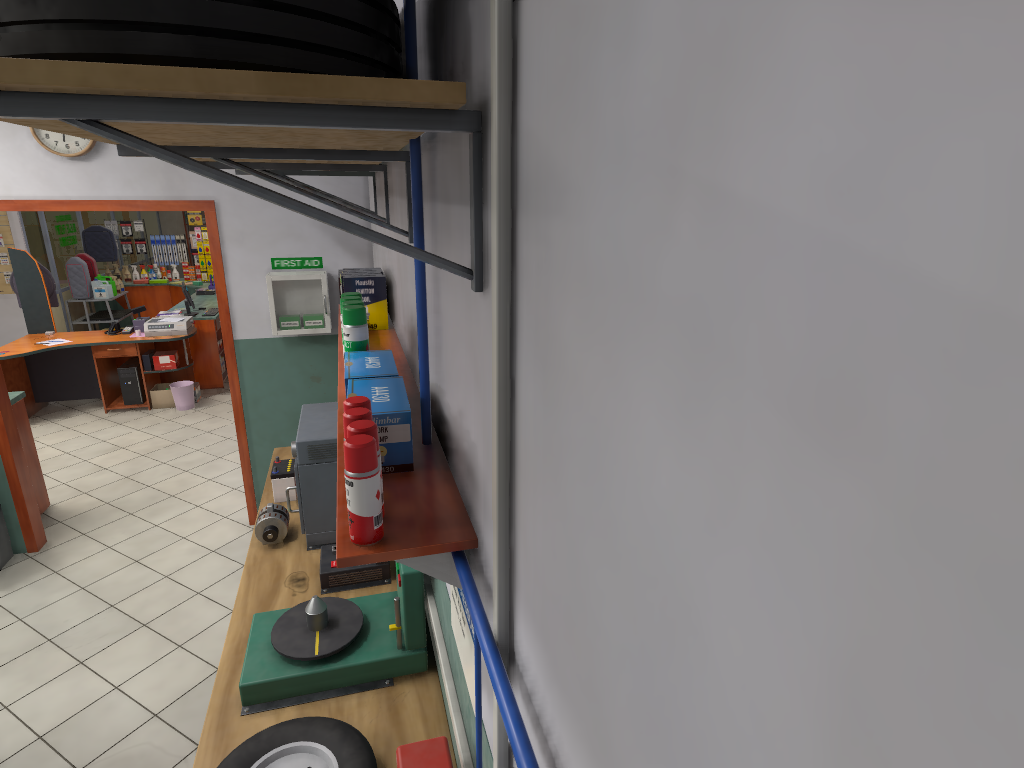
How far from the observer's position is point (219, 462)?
5.054 meters

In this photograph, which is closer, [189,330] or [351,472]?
[351,472]

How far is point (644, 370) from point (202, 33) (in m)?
0.616

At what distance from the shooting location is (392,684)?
1686 mm

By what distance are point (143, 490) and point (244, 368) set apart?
5.369 ft

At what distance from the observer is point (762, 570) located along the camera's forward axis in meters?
0.274

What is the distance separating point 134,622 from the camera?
10.427 feet

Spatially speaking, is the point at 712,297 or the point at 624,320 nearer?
the point at 712,297

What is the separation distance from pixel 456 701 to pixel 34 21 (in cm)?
133.6

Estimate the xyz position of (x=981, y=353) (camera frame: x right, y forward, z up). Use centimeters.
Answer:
(13.4, 17.1, 0.9)

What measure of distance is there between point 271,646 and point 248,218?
2.673 m

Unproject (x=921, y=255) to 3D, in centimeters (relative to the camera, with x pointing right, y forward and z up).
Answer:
(12.8, 18.7, 4.0)

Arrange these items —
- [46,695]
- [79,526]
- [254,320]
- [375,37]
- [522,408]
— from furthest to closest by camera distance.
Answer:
[79,526] → [254,320] → [46,695] → [375,37] → [522,408]

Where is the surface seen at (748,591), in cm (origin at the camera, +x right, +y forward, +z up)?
(11.3, 28.5, -9.9)

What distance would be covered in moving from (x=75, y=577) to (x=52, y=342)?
336.9 centimetres

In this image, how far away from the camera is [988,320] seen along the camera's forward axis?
0.169 meters

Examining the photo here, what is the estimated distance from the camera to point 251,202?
11.597ft

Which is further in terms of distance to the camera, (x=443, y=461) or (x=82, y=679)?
(x=82, y=679)

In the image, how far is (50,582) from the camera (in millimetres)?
3497

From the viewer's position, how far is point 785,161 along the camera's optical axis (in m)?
0.241

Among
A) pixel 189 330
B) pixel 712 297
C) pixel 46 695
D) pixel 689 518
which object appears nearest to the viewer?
pixel 712 297

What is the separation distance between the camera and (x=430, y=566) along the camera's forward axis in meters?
1.034

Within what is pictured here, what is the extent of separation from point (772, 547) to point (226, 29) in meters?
0.727
